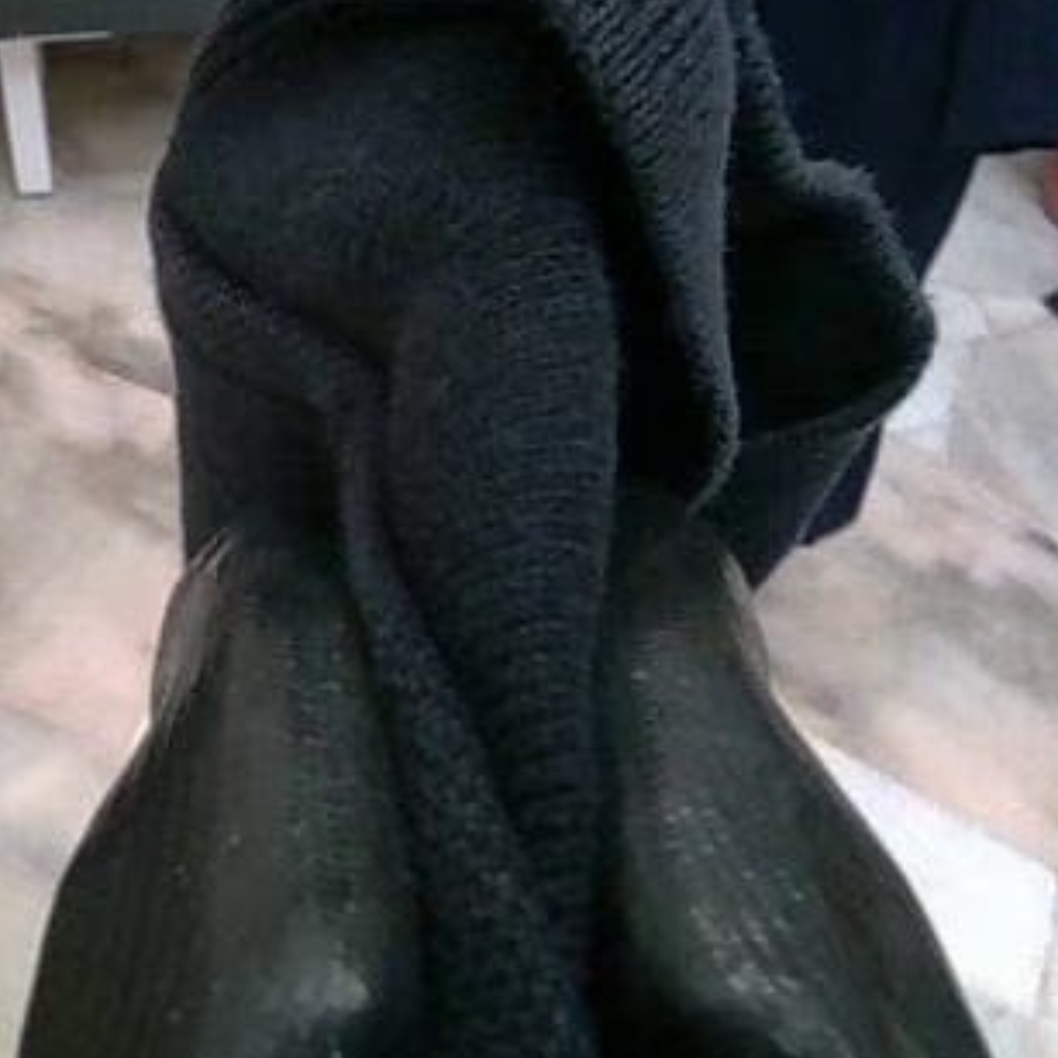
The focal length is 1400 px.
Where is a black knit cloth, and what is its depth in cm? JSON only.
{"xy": [508, 256], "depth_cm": 7.3}
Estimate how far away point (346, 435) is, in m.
0.080
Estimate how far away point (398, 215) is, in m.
0.079
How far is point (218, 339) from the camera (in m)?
0.096
